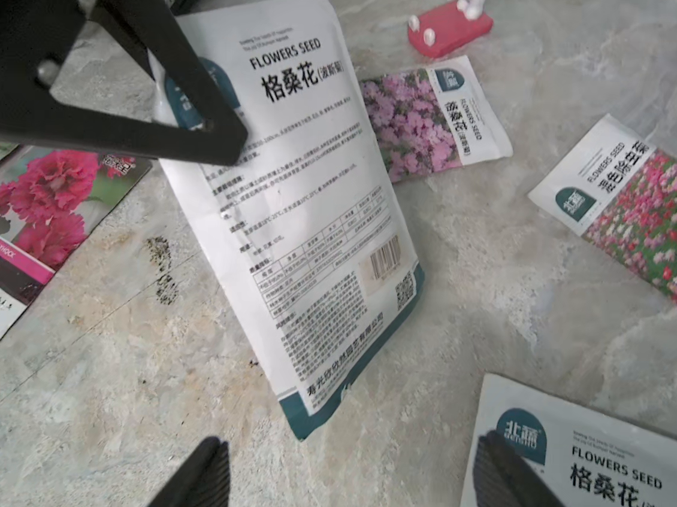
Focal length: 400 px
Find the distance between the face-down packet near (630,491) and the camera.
~21.0cm
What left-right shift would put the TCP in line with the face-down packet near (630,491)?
right by 14.9cm
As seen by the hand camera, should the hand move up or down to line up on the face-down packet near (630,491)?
down
